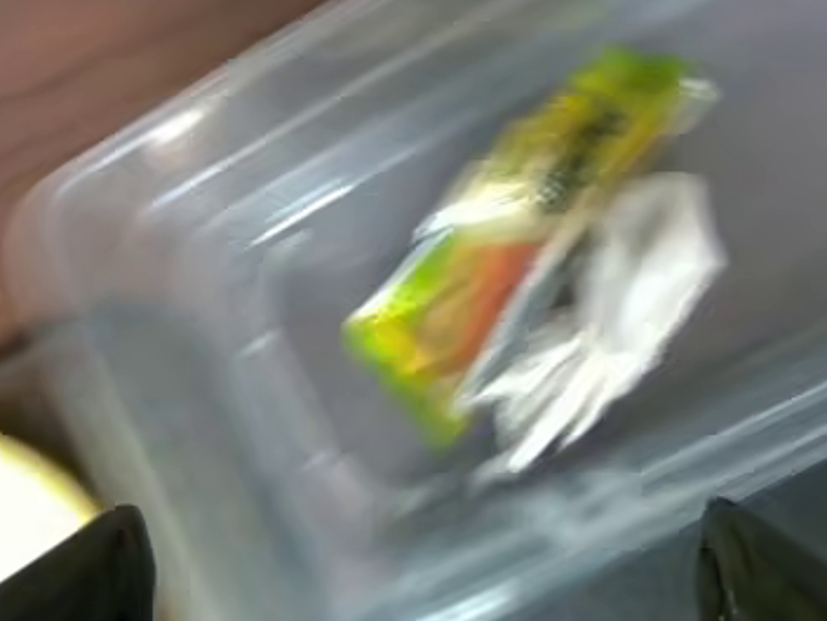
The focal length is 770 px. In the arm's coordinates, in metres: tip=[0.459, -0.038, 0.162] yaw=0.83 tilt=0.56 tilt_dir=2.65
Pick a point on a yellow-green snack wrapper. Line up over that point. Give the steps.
Yellow-green snack wrapper: at (506, 224)
Where the gripper would land: (484, 449)
Error right in the picture ≈ 0.008 m
Error up in the picture ≈ 0.071 m
Picture right, in the arm's axes = (cos(yaw), sin(yaw)) = (cos(0.83), sin(0.83)) = (0.675, 0.738)
Picture up, in the arm's axes = (-sin(yaw), cos(yaw)) = (-0.738, 0.675)
Move = error right * picture right + error up * picture up = 0.008 * (0.675, 0.738) + 0.071 * (-0.738, 0.675) = (-0.047, 0.054) m
Target = tip + move = (0.459, -0.038) + (-0.047, 0.054) = (0.412, 0.016) m
Length of the move = sqrt((-0.047)^2 + 0.054^2) = 0.072 m
Lined up already (within 0.02 m)? 0.072 >= 0.02, so no
